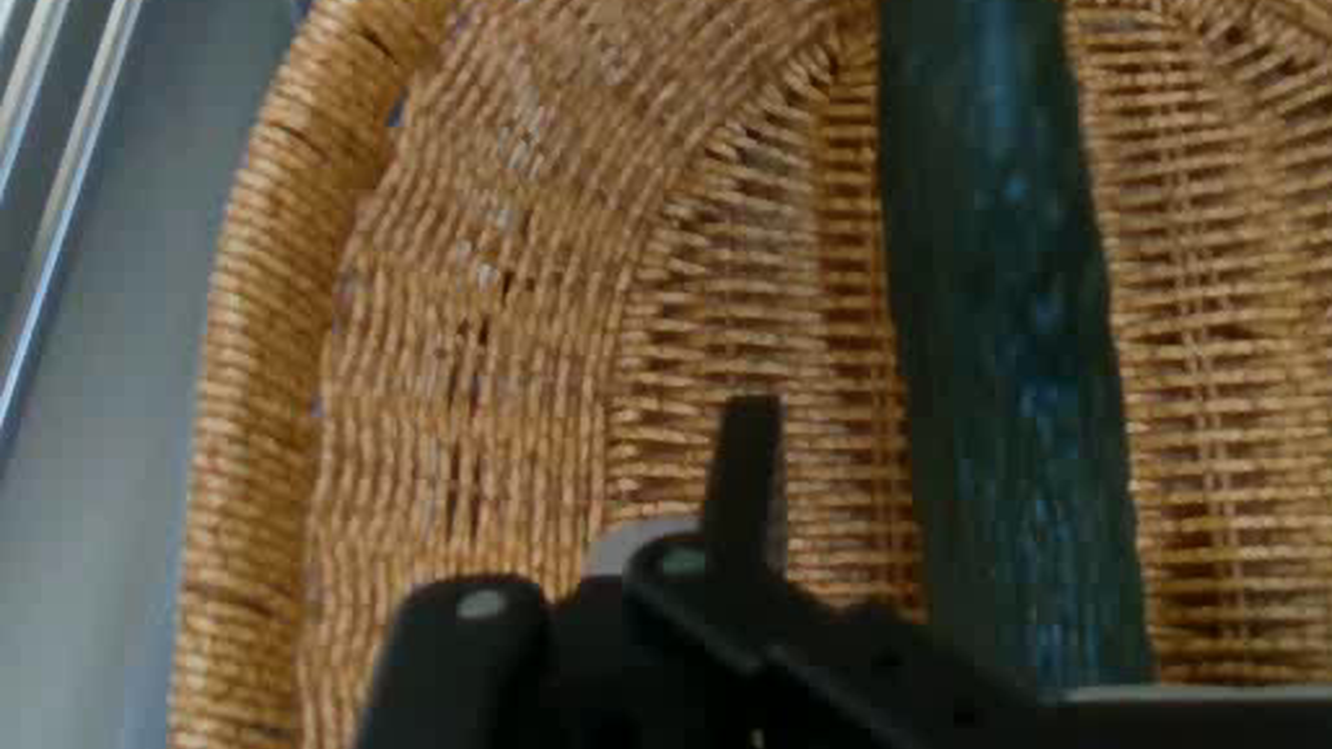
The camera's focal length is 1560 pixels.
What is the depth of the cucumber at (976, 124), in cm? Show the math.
Real size: about 3.2 cm
Edges: (879, 136), (1077, 112)
Size in pixels = sqrt((1077 - 879)^2 + (136 - 112)^2) = 199 px
Depth = focal length * real size / size in pixels = 1560 * 3.2 / 199 = 25.1 cm
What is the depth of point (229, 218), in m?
0.246
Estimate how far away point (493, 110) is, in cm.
28.4
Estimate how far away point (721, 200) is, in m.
0.309
